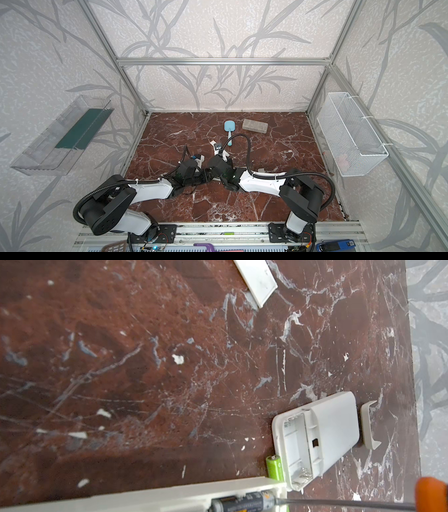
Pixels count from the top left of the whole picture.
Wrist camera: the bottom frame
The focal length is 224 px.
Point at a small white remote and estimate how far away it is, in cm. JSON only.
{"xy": [323, 433], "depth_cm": 18.2}
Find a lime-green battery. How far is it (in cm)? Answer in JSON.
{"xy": [275, 470], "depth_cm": 15.4}
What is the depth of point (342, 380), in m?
0.254
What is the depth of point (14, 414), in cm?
7.4
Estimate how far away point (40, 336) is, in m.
0.080
